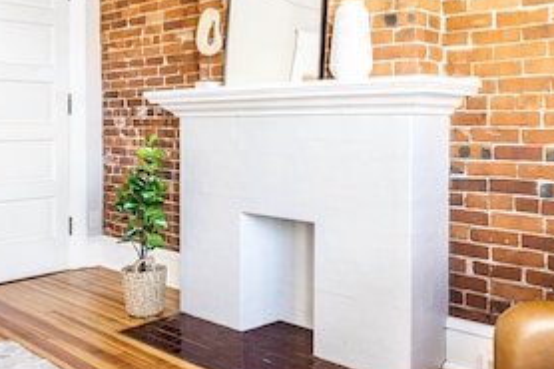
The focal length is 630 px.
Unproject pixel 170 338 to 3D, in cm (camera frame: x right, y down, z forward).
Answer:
(-51, 74, 312)

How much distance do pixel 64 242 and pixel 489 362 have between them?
10.0 feet

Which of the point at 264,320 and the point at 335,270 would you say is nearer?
the point at 335,270

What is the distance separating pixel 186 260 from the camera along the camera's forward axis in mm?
3482

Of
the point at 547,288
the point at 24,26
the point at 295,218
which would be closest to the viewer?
the point at 547,288

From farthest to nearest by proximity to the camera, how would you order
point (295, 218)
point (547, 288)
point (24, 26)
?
point (24, 26)
point (295, 218)
point (547, 288)

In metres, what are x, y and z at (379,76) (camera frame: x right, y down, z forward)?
(0.44, -0.46, 2.63)

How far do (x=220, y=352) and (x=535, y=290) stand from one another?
54.9 inches

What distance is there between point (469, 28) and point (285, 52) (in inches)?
34.0

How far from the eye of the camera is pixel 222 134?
322cm

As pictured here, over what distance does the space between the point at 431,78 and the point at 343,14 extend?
20.4 inches

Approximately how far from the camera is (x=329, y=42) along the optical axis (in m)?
2.84

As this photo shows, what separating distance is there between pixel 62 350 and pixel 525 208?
2.16 metres

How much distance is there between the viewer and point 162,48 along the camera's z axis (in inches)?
159

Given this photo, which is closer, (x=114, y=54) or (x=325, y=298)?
(x=325, y=298)

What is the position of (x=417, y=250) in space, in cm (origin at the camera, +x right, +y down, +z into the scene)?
(56, 26, 251)

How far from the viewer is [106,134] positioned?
4.60 metres

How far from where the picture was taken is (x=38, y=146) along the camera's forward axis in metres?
4.32

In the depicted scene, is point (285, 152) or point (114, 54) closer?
point (285, 152)

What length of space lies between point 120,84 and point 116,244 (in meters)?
1.13

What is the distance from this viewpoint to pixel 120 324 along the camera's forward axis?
3.35 metres

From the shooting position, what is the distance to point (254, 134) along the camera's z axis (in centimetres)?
303

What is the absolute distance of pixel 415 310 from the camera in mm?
2518
